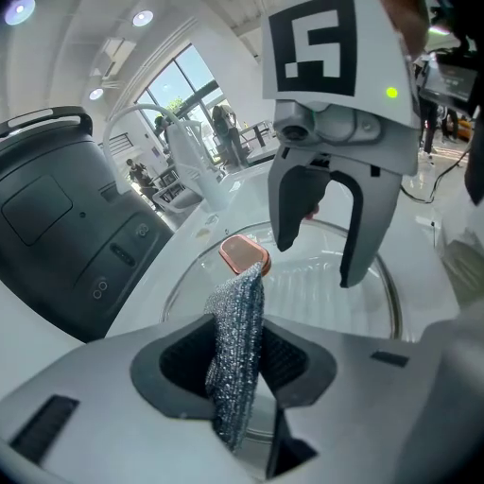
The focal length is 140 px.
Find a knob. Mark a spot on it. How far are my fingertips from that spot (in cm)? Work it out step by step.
Where the fingertips would meet: at (242, 305), depth ≈ 11.0 cm
Knob: at (243, 254), depth ≈ 13.6 cm
Forward = object depth - fingertip depth = 13.6 - 11.0 = 2.6 cm
Right of the fingertips ≈ 0.2 cm
Down from the fingertips ≈ -3.9 cm
Straight-line distance = sqrt(forward^2 + right^2 + down^2) = sqrt(2.6^2 + 0.2^2 + (-3.9)^2) = 4.7 cm
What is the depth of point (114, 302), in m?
0.293
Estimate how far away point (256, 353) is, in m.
0.067
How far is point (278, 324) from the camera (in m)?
0.080
